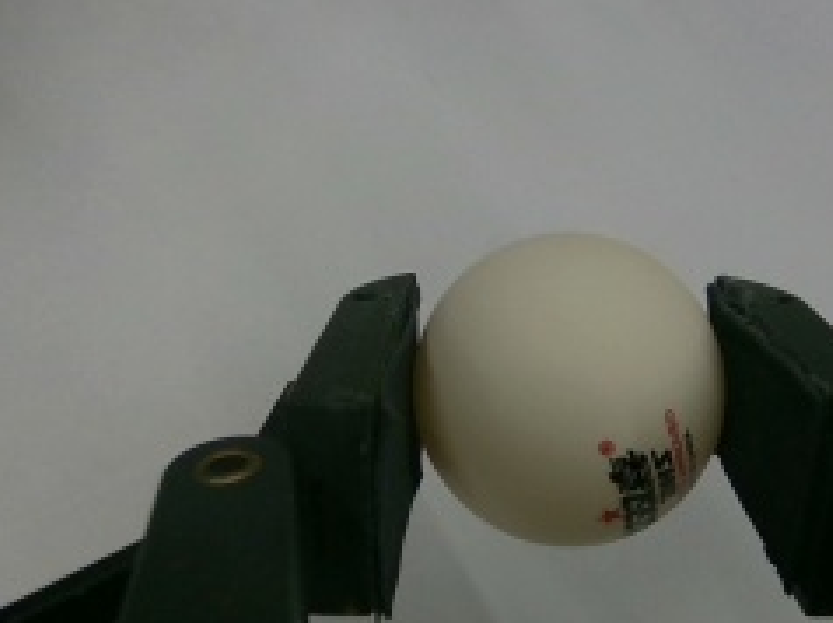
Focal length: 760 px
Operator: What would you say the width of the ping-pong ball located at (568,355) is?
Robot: 1.3 inches
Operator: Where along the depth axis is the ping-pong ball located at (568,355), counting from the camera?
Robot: 2.8 inches
